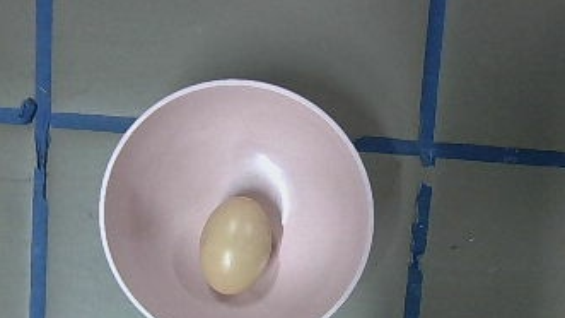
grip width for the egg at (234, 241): 0.04 metres
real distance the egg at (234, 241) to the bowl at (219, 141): 0.07 metres
